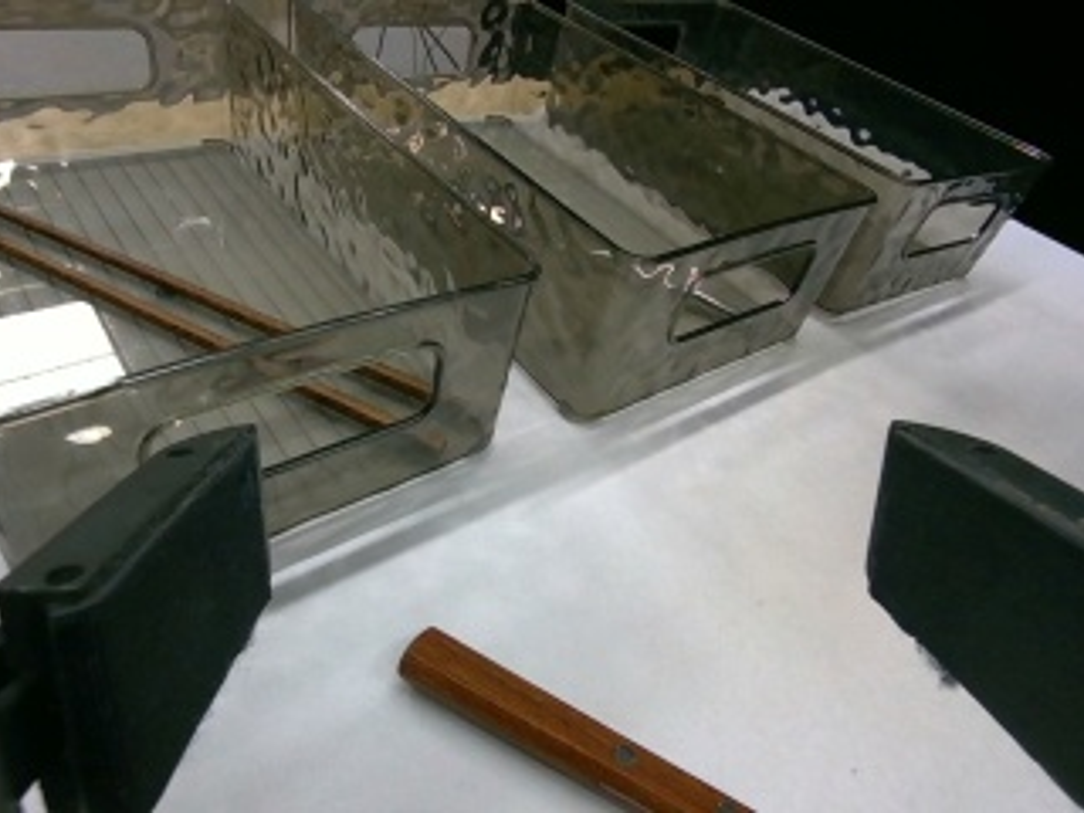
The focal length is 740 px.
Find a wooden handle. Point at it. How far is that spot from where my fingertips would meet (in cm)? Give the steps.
Where the fingertips would meet: pixel (574, 455), depth ~ 11.4 cm
Wooden handle: pixel (445, 669), depth ~ 19.2 cm
Ahead = object depth - fingertip depth = 19.2 - 11.4 = 7.8 cm
Right of the fingertips ~ -2.7 cm
Down from the fingertips ~ 6.1 cm
Straight-line distance = sqrt(ahead**2 + right**2 + down**2) = sqrt(7.8**2 + (-2.7)**2 + 6.1**2) = 10.3 cm
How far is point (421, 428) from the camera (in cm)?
23.2
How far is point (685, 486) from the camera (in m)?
0.274
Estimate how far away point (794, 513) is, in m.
0.274
